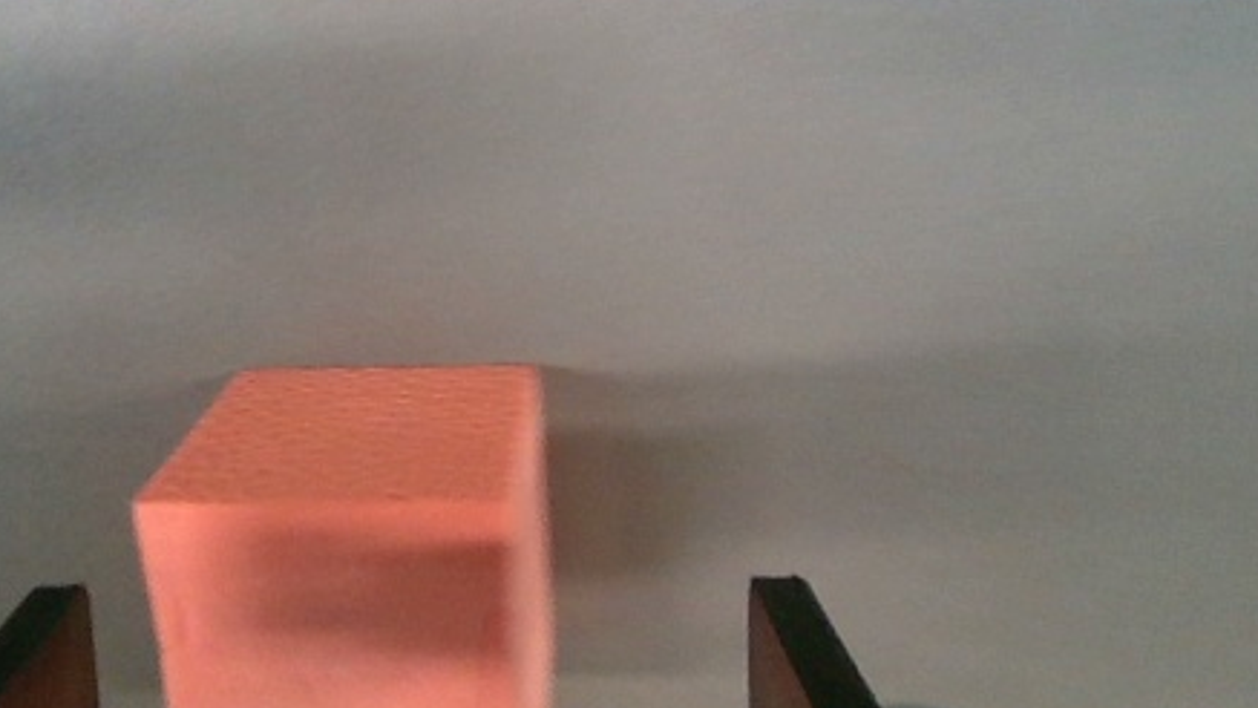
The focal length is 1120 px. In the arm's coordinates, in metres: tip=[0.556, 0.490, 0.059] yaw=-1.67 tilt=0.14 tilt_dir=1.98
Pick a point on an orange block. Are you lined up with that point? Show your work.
Orange block: pixel (349, 605)
Going straight down, the gripper lands at: (423, 596)
Gap right in the picture: about -0.009 m
Gap up in the picture: about 0.003 m
Picture right, in the arm's axes = (cos(yaw), sin(yaw)) = (cos(-1.67), sin(-1.67)) = (-0.099, -0.995)
Picture up, in the arm's axes = (-sin(yaw), cos(yaw)) = (0.995, -0.099)
Move = gap right * picture right + gap up * picture up = -0.009 * (-0.099, -0.995) + 0.003 * (0.995, -0.099) = (0.004, 0.009) m
Target = tip + move = (0.556, 0.490) + (0.004, 0.009) = (0.560, 0.499) m
Length of the move = sqrt(0.004^2 + 0.009^2) = 0.010 m
Lined up (within 0.02 m)? 0.010 < 0.02, so yes
